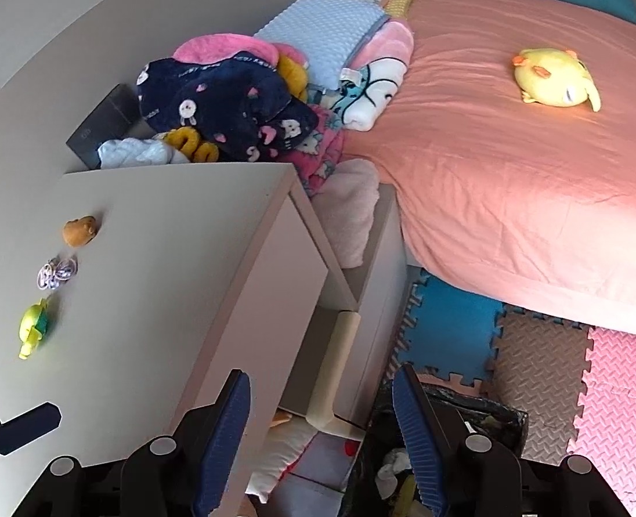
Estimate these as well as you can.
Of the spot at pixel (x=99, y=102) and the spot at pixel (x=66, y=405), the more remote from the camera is the spot at pixel (x=99, y=102).
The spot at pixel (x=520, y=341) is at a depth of 83.8 cm.
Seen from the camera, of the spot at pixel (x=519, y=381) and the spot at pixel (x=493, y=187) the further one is the spot at pixel (x=519, y=381).
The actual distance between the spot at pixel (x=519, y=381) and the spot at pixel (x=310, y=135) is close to 77.9 cm.
